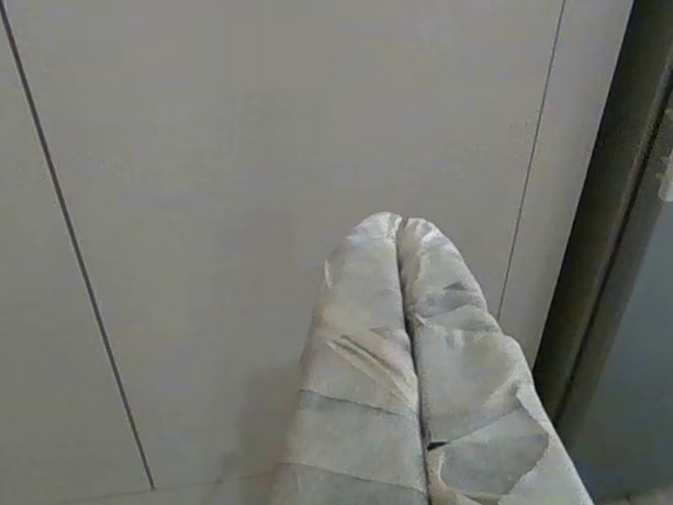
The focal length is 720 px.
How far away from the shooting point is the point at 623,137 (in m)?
0.789

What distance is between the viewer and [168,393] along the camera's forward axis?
0.952 meters

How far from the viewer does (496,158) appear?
0.795 meters

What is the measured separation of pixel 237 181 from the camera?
2.466 feet

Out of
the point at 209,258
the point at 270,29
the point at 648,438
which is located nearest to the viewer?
the point at 270,29

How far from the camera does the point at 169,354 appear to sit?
0.902 meters

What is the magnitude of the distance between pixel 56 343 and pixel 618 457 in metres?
0.829

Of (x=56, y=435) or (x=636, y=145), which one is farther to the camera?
(x=56, y=435)

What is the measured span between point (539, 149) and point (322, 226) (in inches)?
10.15

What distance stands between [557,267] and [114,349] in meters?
0.576

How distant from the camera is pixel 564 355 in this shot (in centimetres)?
99.7

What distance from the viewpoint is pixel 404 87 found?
0.716 metres

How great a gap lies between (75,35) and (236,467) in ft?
2.300

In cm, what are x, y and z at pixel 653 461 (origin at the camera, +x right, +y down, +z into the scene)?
(49.8, 32.8, 110.1)

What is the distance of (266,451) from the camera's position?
3.445ft

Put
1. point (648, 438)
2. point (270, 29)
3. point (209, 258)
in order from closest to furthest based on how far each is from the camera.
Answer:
point (270, 29) < point (209, 258) < point (648, 438)

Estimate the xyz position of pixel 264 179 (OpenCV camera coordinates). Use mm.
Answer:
(-76, -77, 755)

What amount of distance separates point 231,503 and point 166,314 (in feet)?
1.479

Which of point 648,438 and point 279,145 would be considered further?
point 648,438

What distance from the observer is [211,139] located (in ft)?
2.347

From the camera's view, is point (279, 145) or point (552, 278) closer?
point (279, 145)

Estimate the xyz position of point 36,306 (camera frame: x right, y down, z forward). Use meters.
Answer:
(-0.344, 0.062, 0.815)

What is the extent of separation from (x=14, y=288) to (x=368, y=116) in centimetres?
43.4
